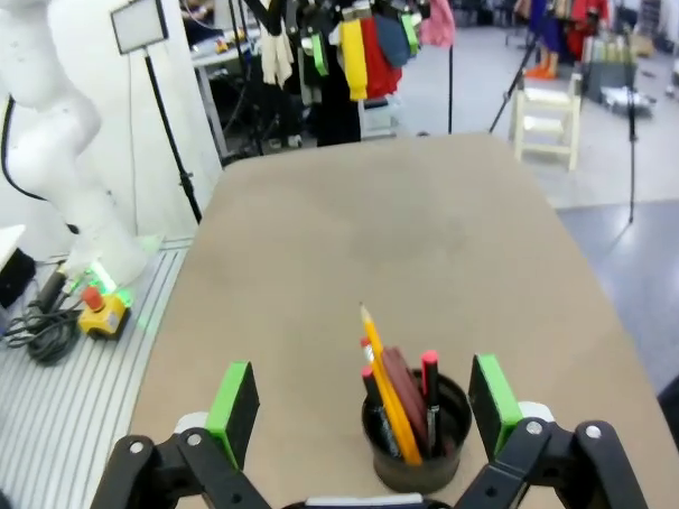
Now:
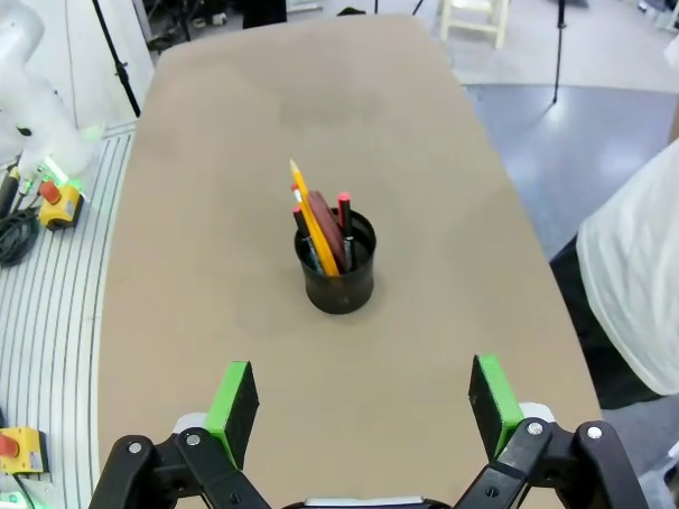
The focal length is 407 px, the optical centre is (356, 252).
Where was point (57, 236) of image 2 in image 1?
[98, 346]
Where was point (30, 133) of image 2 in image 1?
[78, 232]
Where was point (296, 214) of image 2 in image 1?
[366, 378]
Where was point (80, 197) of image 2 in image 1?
[126, 310]
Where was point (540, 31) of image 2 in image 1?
[611, 148]
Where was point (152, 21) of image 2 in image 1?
[228, 138]
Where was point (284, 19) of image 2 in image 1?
[357, 140]
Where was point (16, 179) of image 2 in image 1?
[64, 277]
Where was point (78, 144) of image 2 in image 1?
[131, 252]
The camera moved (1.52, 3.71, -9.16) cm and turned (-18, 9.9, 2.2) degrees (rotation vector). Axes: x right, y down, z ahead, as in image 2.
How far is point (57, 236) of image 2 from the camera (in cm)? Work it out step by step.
Same point in image 1: (98, 346)
Lens distortion: too large to triangulate
Depth by eye ≈ 69.6 cm
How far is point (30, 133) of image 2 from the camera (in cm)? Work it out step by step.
Same point in image 1: (78, 232)
Lens distortion: too large to triangulate
Depth by eye ≈ 62.5 cm
